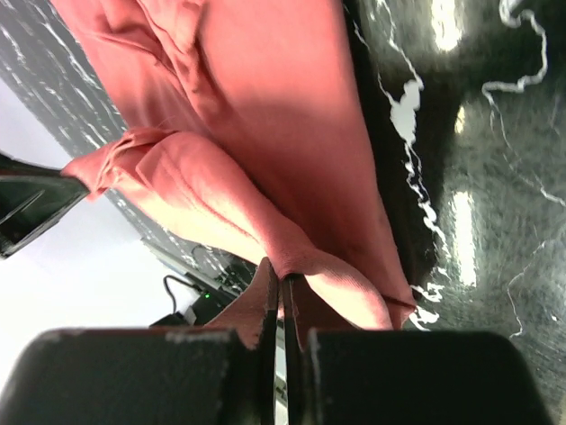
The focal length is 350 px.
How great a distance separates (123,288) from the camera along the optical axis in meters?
0.89

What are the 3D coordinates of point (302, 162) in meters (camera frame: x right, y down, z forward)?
(0.010, -0.025, 0.180)

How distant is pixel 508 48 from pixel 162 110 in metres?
0.21

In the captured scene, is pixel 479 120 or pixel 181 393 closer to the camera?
pixel 181 393

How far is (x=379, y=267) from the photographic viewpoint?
0.19m

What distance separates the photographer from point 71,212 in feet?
2.50

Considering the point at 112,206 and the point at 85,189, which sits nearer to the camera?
the point at 85,189

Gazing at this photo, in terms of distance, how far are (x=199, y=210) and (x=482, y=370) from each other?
0.18 meters

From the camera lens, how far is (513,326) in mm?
189

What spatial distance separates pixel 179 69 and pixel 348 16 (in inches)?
4.03

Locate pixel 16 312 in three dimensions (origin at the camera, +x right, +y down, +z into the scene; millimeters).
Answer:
(-561, 211, 734)

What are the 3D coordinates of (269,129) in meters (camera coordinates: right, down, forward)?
(-0.007, -0.043, 0.182)

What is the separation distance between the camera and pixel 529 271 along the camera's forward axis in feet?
0.51

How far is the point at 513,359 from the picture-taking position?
3.2 cm

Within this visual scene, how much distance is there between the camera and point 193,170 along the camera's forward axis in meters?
0.19

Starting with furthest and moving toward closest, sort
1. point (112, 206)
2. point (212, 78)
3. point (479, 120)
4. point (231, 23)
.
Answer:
point (112, 206) → point (212, 78) → point (231, 23) → point (479, 120)

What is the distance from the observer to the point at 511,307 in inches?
7.05

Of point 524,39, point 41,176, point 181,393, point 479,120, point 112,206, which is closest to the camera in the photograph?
point 181,393

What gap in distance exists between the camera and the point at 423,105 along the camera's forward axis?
13.2cm

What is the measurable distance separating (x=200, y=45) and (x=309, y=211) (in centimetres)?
10.2

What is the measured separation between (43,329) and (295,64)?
89.3cm

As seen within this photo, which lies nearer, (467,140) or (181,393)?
(181,393)

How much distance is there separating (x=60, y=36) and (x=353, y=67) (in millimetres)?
295
